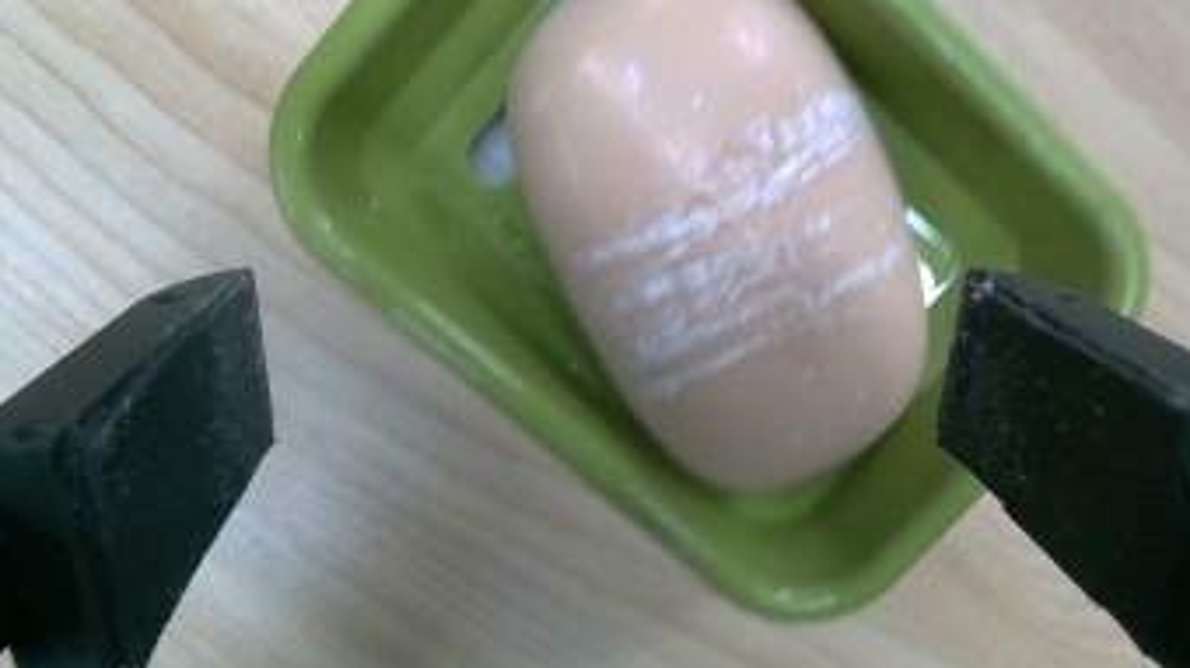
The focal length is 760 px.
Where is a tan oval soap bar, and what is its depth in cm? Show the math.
Position in the image: (715, 201)
Endpoints: (569, 296), (875, 142)
Size in pixels = √((875 − 569)² + (296 − 142)²) = 343 px
Real size ≈ 5.3 cm
Depth = focal length × real size ÷ size in pixels = 760 × 5.3 ÷ 343 = 11.7 cm
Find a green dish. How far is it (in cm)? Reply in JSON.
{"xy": [418, 232], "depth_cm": 13.4}
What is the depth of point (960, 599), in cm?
16.5
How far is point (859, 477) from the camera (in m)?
0.141
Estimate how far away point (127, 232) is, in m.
0.150
